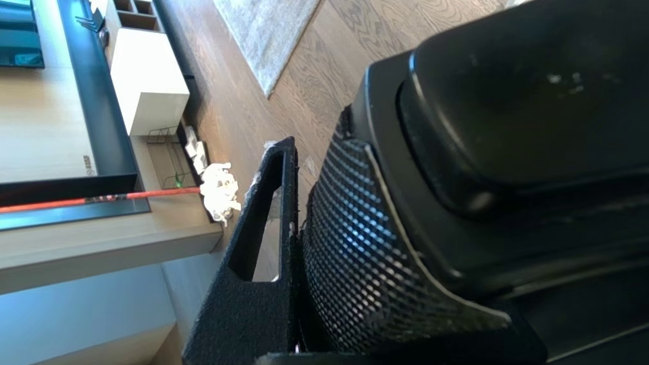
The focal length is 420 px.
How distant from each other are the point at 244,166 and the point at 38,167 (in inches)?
50.47

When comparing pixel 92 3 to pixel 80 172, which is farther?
pixel 92 3

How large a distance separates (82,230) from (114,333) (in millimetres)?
1156

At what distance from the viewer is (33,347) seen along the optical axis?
2.678m

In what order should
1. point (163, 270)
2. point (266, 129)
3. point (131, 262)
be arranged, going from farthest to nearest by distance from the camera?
point (163, 270), point (131, 262), point (266, 129)

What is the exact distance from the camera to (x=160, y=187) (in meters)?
2.704

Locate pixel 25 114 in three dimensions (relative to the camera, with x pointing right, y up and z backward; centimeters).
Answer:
(-196.1, 44.3, -259.1)

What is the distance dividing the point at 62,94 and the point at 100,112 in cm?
28.7

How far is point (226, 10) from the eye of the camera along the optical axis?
2.382m

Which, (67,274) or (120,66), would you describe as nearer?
(67,274)

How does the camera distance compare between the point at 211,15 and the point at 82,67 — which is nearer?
the point at 211,15

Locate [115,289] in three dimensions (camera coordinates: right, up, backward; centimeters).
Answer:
(-163.1, -83.2, -317.4)

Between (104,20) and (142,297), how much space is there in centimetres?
219.8

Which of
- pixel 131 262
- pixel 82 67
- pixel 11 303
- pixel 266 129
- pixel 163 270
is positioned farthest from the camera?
pixel 163 270

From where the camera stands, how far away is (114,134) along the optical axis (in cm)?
281.9

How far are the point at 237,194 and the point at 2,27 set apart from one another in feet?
7.525

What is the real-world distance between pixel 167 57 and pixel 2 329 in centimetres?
211.3

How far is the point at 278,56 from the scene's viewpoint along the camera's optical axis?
2024mm

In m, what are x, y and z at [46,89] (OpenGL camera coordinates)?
(-1.953, 0.652, -2.783)

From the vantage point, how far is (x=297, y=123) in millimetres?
1952

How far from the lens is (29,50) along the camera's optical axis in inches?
114.38

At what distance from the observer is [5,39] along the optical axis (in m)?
2.856

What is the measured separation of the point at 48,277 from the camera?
212.2 cm
